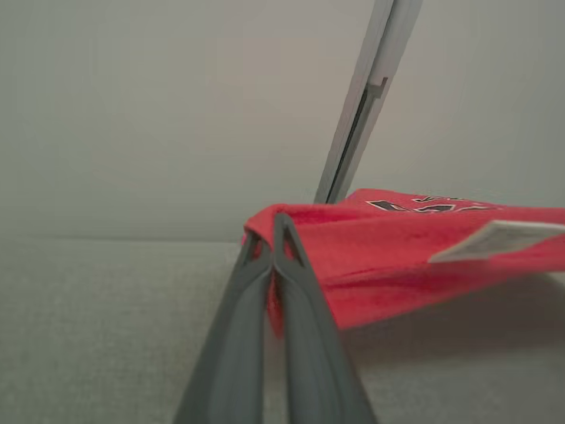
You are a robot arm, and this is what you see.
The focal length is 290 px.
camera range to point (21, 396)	7 inches
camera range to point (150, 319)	9 inches
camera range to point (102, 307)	9 inches
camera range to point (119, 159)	17 inches
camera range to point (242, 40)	15 inches
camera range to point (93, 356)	8 inches
